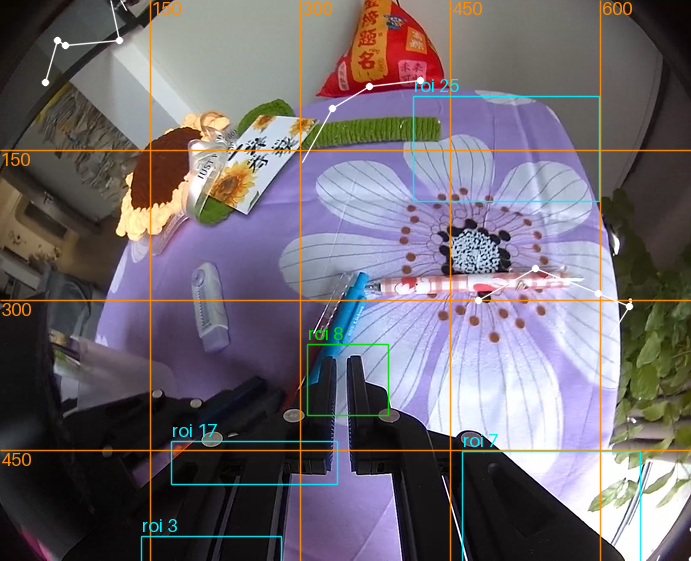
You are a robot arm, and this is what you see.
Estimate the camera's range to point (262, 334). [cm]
17.8
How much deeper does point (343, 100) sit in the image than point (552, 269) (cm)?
12.5
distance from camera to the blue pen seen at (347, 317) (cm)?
15.0
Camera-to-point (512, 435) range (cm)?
10.6
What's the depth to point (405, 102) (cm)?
21.9
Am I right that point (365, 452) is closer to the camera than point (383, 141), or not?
Yes.
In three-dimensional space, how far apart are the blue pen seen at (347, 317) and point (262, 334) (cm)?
6.7
